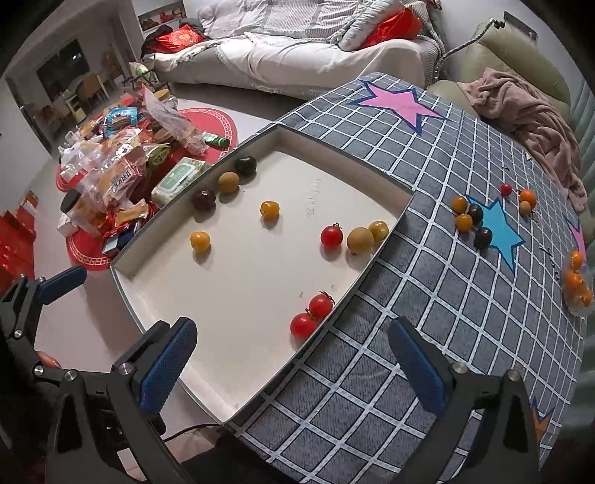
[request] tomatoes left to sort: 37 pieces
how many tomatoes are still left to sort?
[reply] 37 pieces
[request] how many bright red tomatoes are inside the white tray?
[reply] there are three bright red tomatoes in the tray.
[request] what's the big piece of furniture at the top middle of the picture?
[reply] it's a sofa with light covers draped over it.
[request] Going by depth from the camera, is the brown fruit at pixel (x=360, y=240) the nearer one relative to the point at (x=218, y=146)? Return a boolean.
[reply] true
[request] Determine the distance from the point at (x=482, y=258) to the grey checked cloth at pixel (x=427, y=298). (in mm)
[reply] 108 millimeters
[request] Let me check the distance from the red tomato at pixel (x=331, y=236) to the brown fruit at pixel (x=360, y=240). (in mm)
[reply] 28 millimeters
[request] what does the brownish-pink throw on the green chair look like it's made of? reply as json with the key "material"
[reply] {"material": "fabric"}
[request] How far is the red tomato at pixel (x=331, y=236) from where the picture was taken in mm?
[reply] 220 millimeters
